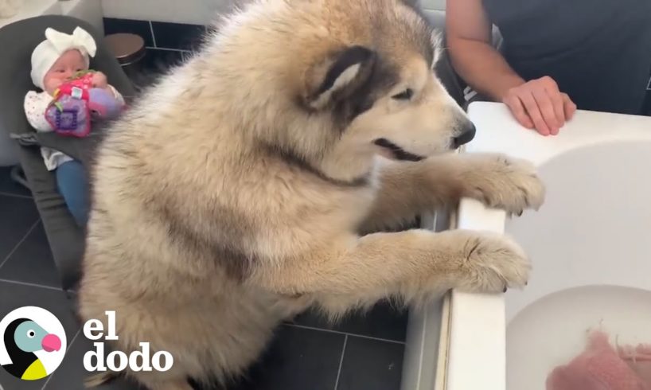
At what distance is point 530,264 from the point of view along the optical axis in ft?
3.32

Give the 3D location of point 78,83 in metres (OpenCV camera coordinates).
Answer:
(-0.72, -0.33, 1.83)

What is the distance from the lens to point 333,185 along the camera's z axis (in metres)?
1.08

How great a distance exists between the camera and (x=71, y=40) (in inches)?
73.2

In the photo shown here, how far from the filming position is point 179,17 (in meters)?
2.35

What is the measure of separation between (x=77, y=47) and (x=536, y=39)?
1310 mm

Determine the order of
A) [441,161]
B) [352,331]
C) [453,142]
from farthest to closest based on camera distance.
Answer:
1. [352,331]
2. [441,161]
3. [453,142]

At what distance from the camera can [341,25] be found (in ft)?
3.01

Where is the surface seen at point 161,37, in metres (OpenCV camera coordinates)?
(-0.63, -0.61, 2.42)

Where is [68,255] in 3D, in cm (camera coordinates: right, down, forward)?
(-65, 15, 159)

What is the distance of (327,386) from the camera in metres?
1.63

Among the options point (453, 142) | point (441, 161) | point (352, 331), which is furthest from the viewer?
point (352, 331)

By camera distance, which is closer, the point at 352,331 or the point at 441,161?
the point at 441,161

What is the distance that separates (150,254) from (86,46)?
3.34 feet

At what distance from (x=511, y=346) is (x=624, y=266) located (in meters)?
0.32

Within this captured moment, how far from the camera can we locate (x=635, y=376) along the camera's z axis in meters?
1.34

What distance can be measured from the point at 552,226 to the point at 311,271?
1.91 ft

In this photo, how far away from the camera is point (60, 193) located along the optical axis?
1726 mm

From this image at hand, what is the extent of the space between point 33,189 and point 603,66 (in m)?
1.52

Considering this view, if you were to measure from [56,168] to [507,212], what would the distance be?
128 cm

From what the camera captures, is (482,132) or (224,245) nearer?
(224,245)

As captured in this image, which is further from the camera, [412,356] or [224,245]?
[412,356]

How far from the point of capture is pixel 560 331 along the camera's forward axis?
1458mm
